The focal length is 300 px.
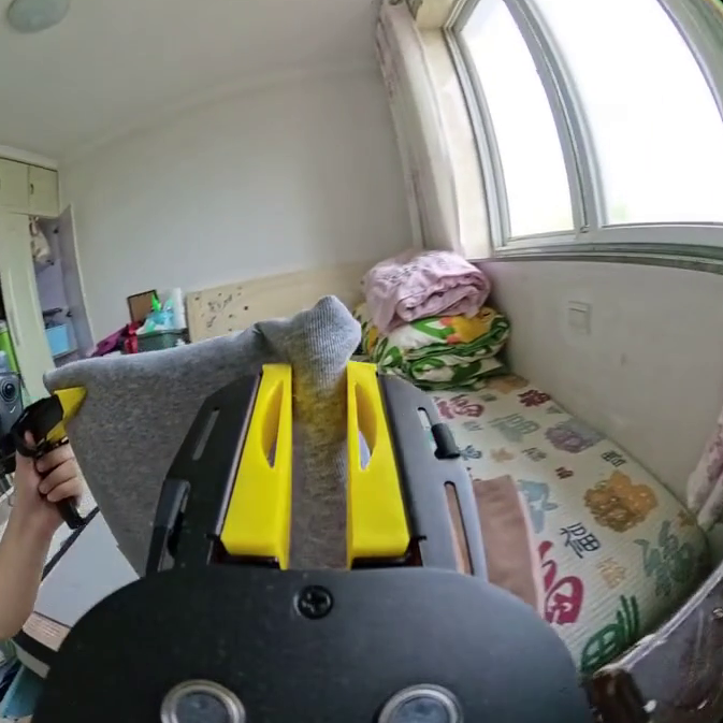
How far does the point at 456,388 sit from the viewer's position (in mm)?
1579

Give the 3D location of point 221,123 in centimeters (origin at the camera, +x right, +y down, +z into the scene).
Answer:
(-124.6, -231.6, 220.5)

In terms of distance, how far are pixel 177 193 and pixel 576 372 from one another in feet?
11.11

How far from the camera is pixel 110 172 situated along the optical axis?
6.995 ft

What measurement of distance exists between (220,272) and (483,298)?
2361mm

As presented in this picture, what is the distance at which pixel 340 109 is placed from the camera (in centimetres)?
231.8

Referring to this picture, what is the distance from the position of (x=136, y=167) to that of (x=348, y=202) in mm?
2228

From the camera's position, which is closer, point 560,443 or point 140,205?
point 560,443

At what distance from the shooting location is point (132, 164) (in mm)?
2169

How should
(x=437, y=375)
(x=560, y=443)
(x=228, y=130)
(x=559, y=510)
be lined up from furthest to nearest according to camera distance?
(x=228, y=130) → (x=437, y=375) → (x=560, y=443) → (x=559, y=510)

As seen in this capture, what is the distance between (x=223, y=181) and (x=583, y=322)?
9.816 feet

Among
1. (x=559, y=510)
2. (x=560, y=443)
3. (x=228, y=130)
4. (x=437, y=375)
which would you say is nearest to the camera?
(x=559, y=510)

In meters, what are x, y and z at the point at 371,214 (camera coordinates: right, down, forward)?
(0.118, -1.392, 2.724)

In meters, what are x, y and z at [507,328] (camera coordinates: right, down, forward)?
(0.783, -0.180, 1.544)

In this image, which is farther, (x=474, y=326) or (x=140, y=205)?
(x=140, y=205)

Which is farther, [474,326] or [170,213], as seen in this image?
[170,213]

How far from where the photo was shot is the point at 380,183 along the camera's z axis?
263.4 cm

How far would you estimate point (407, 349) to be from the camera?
1.58 metres

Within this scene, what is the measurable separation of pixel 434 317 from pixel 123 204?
3.21 m

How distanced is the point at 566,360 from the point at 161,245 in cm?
335.9

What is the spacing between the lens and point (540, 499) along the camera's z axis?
0.78 m

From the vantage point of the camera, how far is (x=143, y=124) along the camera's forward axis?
6.678 feet

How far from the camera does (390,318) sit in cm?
164.8
